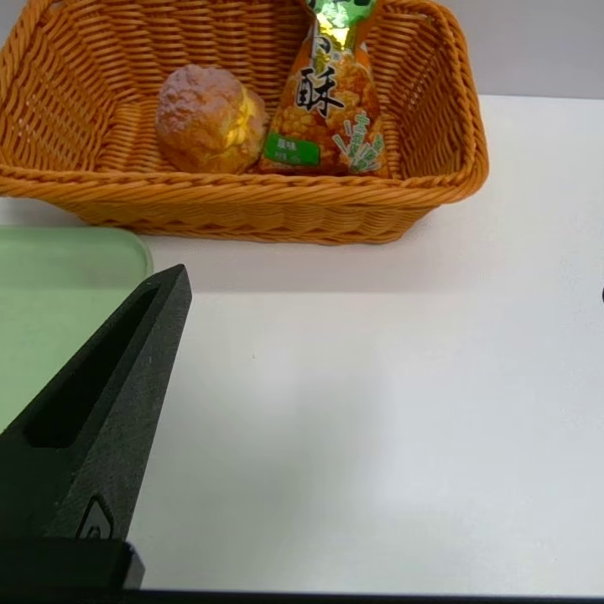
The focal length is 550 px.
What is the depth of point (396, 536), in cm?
28.8
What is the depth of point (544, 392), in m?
0.337
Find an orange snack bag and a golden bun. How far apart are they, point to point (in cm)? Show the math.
Orange snack bag: at (331, 110), depth: about 34.2 cm
Golden bun: at (210, 117), depth: about 35.1 cm
Difference across the image: about 7.9 cm
Depth difference = 35.1 - 34.2 = 0.9 cm
Total distance = sqrt(difference across the image^2 + depth difference^2) = sqrt(7.9^2 + 0.9^2) = 8.0 cm
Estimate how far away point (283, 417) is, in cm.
31.7
